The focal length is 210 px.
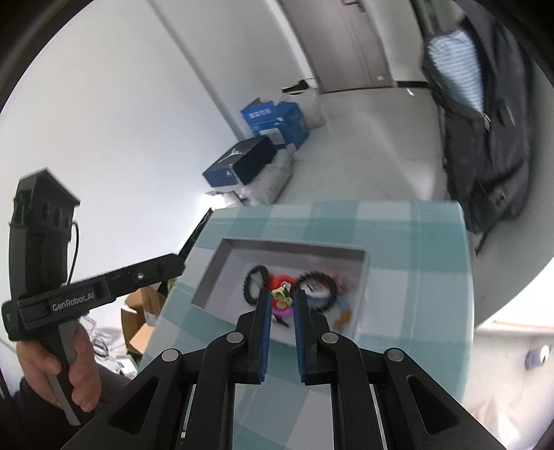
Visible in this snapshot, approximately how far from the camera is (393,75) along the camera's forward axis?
1421mm

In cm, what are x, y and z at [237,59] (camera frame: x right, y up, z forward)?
(-32.5, 127.3, 107.1)

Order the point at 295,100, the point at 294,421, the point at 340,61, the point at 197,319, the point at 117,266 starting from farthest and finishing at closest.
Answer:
the point at 340,61
the point at 295,100
the point at 117,266
the point at 197,319
the point at 294,421

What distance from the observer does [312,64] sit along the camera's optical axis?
1.704 metres

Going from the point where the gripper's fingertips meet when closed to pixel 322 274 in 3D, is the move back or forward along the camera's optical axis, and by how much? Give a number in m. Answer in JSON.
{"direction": "forward", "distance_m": 0.092}

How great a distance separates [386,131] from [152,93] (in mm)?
1345

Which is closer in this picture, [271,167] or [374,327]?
[374,327]

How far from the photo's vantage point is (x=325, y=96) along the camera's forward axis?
6.069 feet

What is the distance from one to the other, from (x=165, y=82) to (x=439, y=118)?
162.3 centimetres

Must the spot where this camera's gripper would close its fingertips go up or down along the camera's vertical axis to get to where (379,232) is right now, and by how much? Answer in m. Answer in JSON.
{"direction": "up", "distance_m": 0.046}

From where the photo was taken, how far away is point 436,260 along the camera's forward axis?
0.635 feet

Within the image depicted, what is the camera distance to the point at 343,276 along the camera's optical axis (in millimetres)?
224

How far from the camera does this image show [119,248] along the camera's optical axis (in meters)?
0.747

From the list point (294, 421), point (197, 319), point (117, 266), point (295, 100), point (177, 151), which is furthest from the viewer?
point (295, 100)

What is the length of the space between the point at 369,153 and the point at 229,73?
1.041 m

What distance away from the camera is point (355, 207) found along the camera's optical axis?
0.938ft

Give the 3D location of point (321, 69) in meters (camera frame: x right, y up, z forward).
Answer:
(0.414, 1.834, 1.718)

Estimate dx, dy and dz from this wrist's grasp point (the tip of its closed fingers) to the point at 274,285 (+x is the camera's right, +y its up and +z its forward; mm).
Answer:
(-11, -15, 108)

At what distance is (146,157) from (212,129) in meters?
0.434

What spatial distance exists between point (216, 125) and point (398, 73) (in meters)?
1.818

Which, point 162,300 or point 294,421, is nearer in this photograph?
point 294,421

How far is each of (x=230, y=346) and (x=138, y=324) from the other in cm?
101.4

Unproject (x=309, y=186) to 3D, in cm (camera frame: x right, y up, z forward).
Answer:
(13.1, 26.8, 103.8)

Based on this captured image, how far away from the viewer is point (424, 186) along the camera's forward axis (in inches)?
29.76

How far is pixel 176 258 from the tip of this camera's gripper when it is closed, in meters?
0.089

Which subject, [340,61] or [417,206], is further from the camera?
[340,61]

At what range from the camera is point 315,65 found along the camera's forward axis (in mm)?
1708
